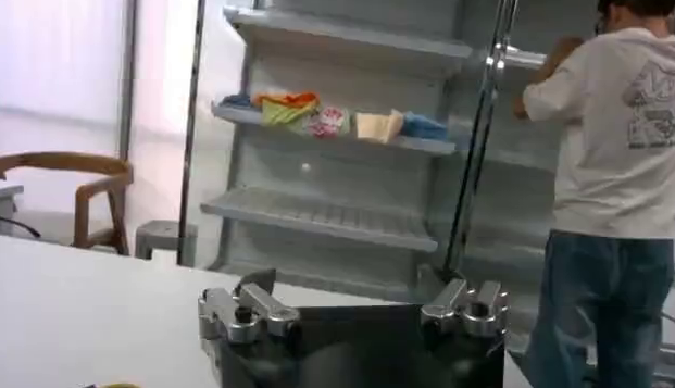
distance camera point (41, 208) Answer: 6.5 feet
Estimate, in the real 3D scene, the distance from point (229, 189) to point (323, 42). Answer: 2.5 feet
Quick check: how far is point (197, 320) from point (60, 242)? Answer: 4.2 feet
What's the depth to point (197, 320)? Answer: 1.6 feet
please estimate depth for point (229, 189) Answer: 5.4 feet
